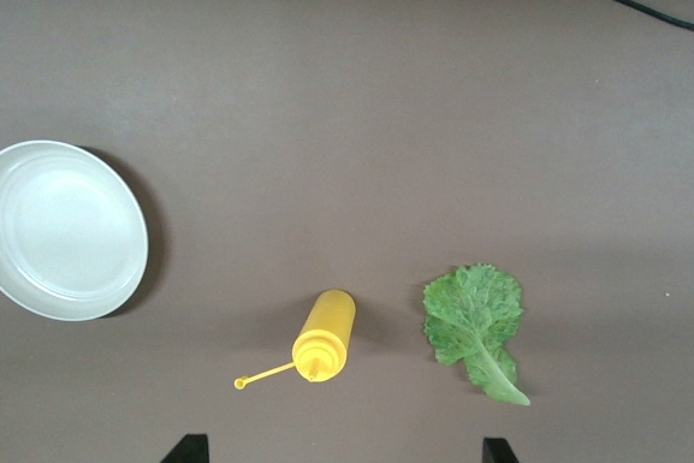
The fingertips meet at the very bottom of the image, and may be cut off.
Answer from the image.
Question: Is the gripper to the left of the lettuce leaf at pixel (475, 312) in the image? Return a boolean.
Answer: true

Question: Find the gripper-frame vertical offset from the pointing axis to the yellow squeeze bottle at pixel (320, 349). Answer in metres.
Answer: The gripper should go 0.025 metres down.

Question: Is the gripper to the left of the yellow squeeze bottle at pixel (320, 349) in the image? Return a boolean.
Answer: false

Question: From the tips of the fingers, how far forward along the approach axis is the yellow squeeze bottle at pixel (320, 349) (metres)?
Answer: Looks like 0.223 metres.

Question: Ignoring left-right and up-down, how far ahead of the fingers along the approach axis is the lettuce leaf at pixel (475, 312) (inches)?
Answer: Looks like 13.7 inches.

